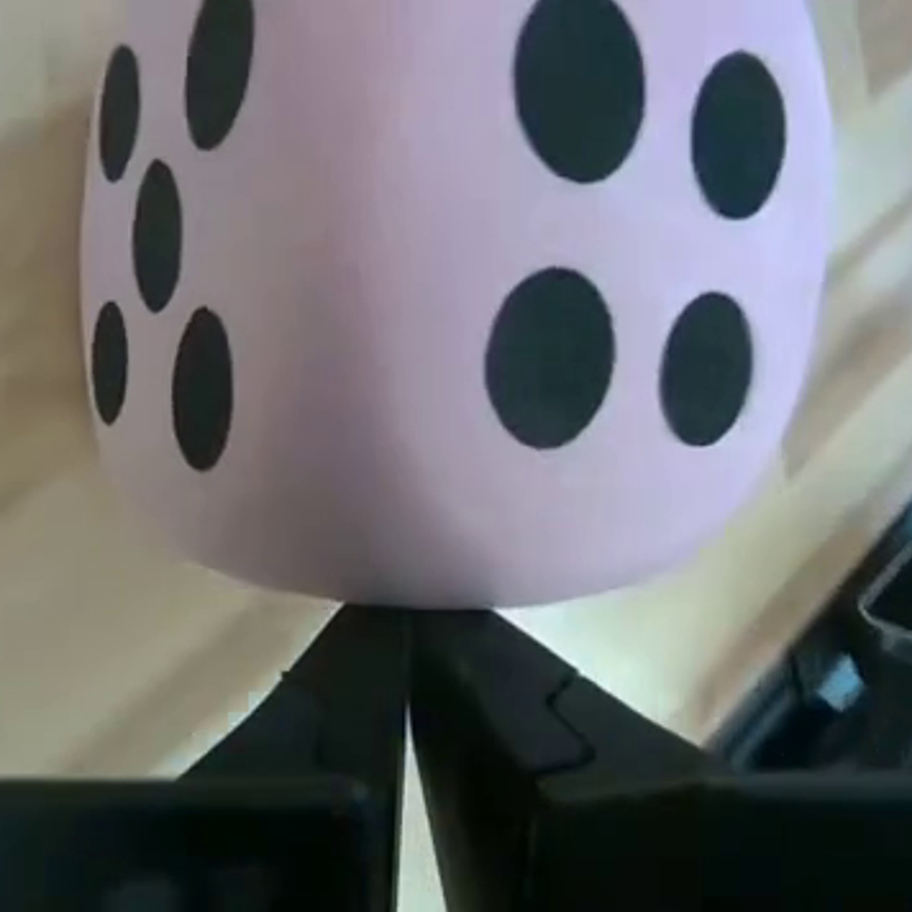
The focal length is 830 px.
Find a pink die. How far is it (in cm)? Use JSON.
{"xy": [459, 203], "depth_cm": 7.2}
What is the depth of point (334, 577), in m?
0.085
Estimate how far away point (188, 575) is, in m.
0.154
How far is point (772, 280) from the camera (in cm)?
9.5
